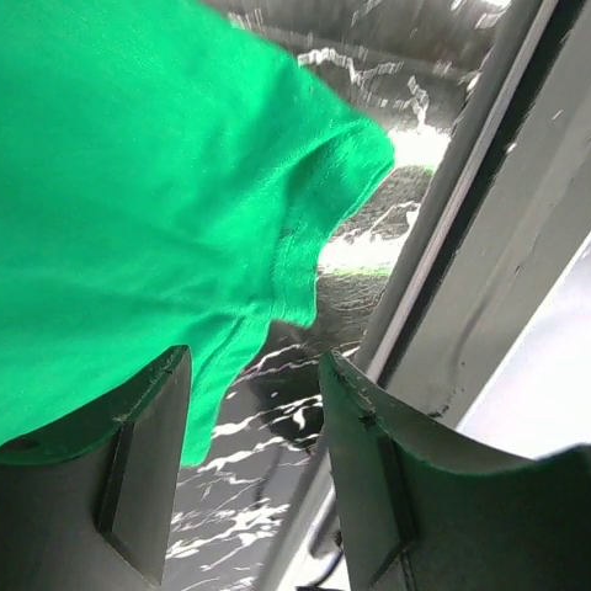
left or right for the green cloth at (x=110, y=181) The green cloth at (x=110, y=181) lies to the gripper's left.
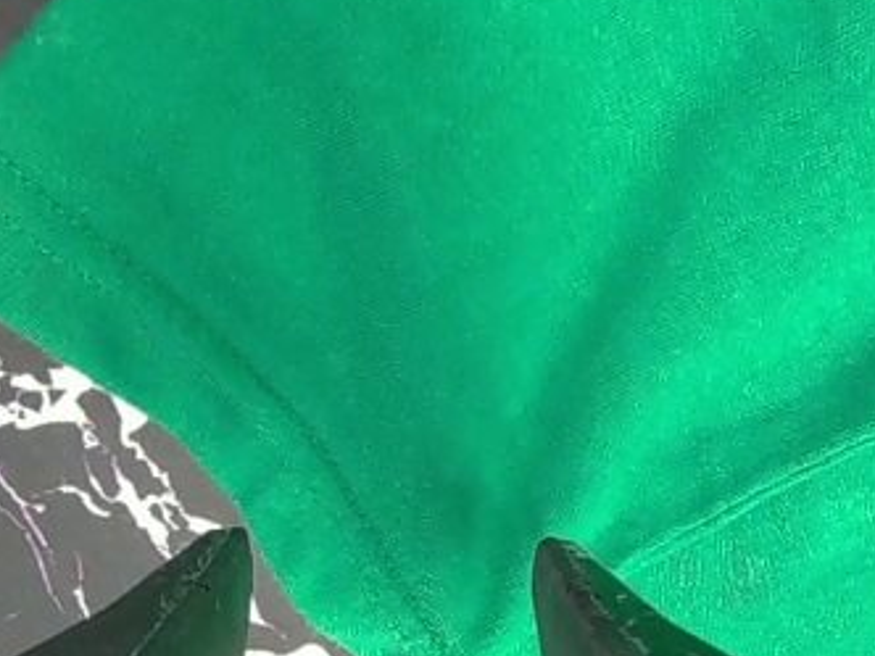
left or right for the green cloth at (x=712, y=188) The green cloth at (x=712, y=188) lies to the gripper's right.
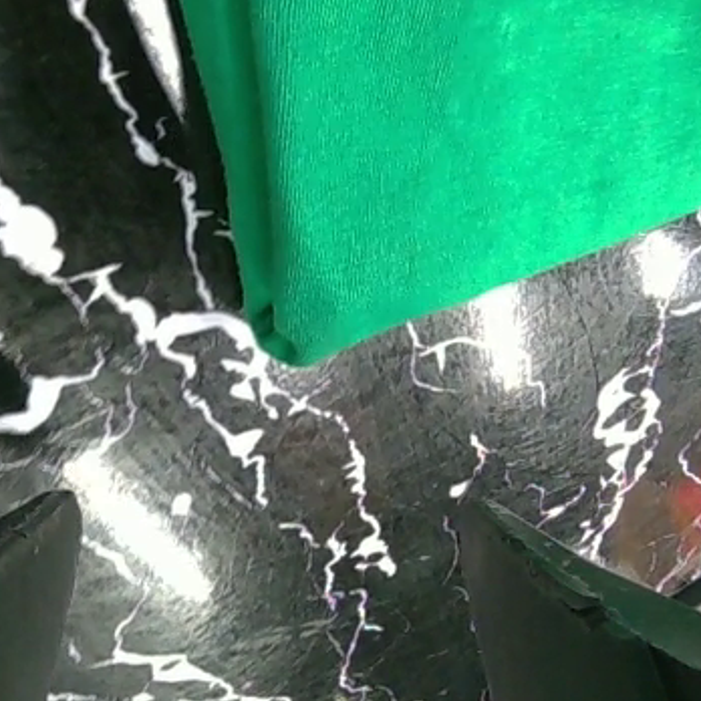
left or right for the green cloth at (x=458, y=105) The green cloth at (x=458, y=105) lies to the gripper's right.
